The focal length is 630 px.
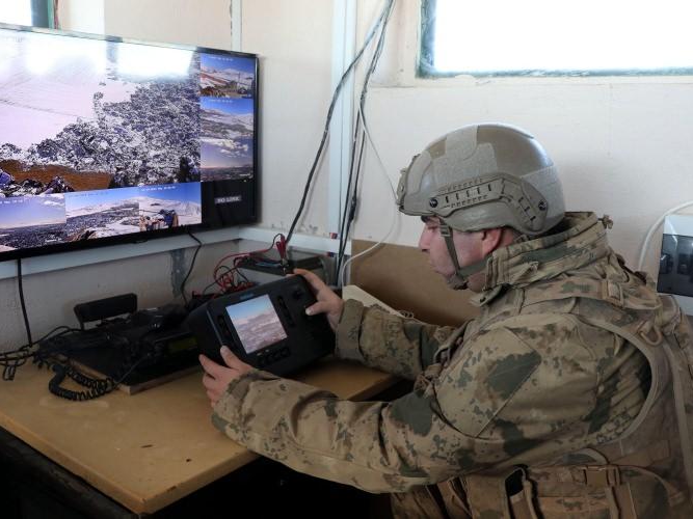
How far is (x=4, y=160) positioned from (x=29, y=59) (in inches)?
9.5

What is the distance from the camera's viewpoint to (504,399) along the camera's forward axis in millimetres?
995

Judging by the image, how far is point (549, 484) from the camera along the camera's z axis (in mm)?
1088

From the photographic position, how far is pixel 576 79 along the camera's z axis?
1.53 metres

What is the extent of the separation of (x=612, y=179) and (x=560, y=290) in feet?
1.83

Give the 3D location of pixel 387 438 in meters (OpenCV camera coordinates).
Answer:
(0.07, 0.30, 1.06)

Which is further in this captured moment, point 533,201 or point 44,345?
point 44,345

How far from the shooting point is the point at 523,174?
1.14 metres

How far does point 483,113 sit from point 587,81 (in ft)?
0.86

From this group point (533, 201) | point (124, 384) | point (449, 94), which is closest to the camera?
point (533, 201)

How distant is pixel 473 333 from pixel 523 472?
0.83 feet

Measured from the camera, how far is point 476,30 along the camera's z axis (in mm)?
1661

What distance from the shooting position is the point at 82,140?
5.18 ft

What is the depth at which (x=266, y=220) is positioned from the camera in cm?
215

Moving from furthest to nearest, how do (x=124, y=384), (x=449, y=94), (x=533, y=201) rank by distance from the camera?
(x=449, y=94) → (x=124, y=384) → (x=533, y=201)

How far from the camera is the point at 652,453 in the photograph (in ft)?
3.54

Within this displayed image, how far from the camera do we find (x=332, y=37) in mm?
1881

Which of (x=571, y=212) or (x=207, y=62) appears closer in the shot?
(x=571, y=212)

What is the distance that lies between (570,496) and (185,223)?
1.29m

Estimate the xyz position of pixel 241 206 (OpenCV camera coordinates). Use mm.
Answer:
(-344, -175, 2066)

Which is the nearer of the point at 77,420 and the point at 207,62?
the point at 77,420

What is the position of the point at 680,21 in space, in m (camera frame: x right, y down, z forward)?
(0.74, -0.53, 1.41)

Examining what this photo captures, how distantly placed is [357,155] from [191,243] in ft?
1.97
